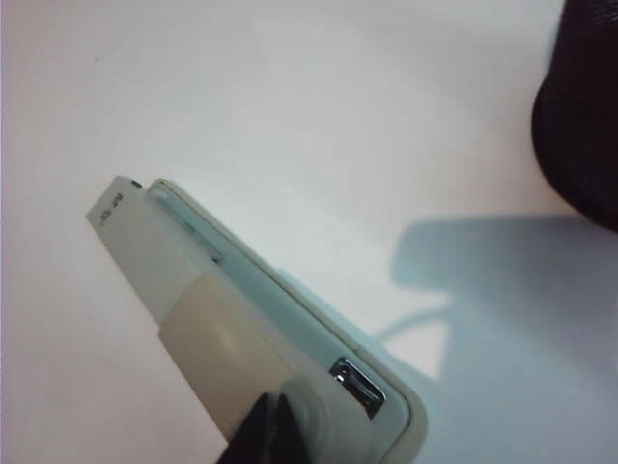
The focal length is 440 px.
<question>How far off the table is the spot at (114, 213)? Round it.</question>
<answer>3 cm</answer>
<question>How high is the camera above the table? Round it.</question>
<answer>16 cm</answer>
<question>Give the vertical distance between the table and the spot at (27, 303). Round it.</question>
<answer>0 cm</answer>
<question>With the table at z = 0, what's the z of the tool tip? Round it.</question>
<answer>7 cm</answer>
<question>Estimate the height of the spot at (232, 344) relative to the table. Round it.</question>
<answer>6 cm</answer>
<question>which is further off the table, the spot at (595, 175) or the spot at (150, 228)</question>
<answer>the spot at (150, 228)</answer>
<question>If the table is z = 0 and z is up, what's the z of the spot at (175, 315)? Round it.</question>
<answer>5 cm</answer>
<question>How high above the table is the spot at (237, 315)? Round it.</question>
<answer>5 cm</answer>
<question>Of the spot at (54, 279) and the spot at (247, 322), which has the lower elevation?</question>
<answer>the spot at (54, 279)</answer>
